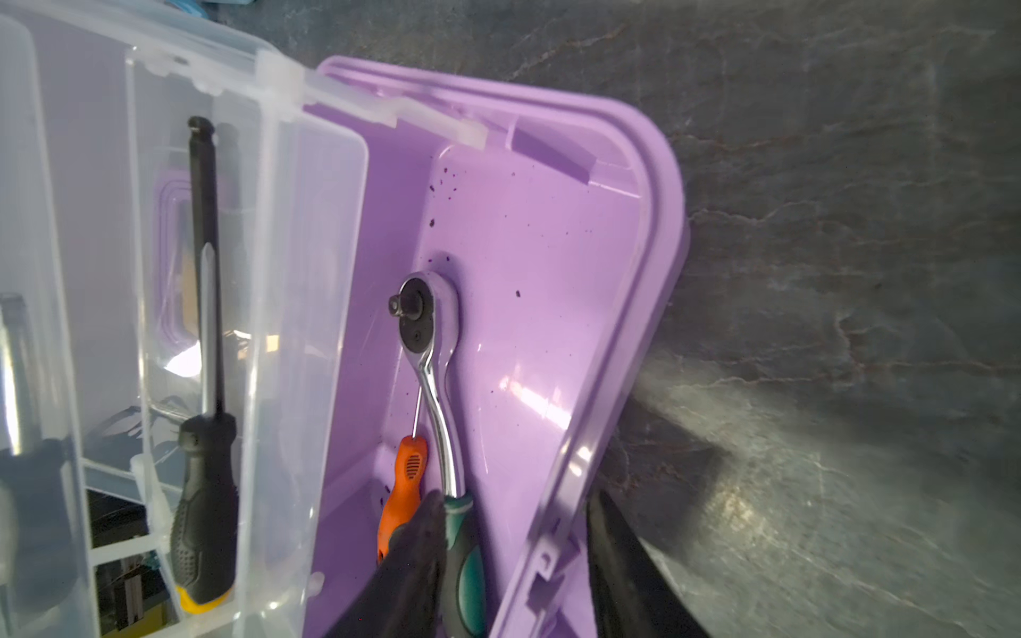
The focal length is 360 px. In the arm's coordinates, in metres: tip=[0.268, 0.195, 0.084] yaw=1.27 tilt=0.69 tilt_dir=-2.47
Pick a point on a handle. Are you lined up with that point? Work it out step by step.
Handle: at (462, 596)
Going straight down, the gripper lands at: (529, 500)
Offset right in the image: about -0.055 m
Offset up in the image: about -0.081 m
Image right, in the arm's axes = (cos(yaw), sin(yaw)) = (cos(1.27), sin(1.27)) = (0.296, 0.955)
Image up, in the arm's axes = (-sin(yaw), cos(yaw)) = (-0.955, 0.296)
Move = offset right * image right + offset up * image up = -0.055 * (0.296, 0.955) + (-0.081) * (-0.955, 0.296) = (0.061, -0.077) m
New position = tip + move = (0.268, 0.195) + (0.061, -0.077) = (0.329, 0.118) m
Distance to move = sqrt(0.061^2 + (-0.077)^2) = 0.098 m
Lined up (within 0.02 m)? 0.098 >= 0.02, so no
